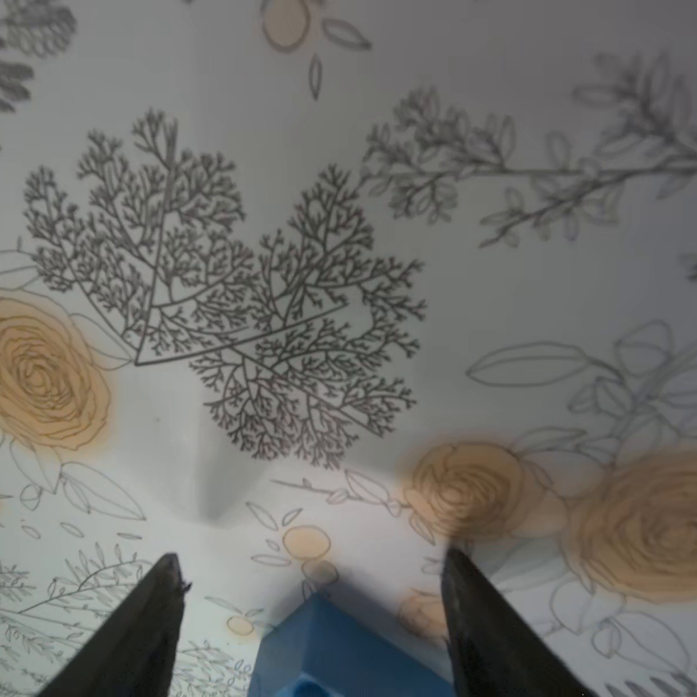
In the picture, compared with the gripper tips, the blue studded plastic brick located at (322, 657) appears lower.
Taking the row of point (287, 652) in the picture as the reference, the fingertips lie above it.
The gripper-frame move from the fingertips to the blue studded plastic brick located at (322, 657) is 0.3 centimeters right, 1.7 centimeters down and 0.8 centimeters back.
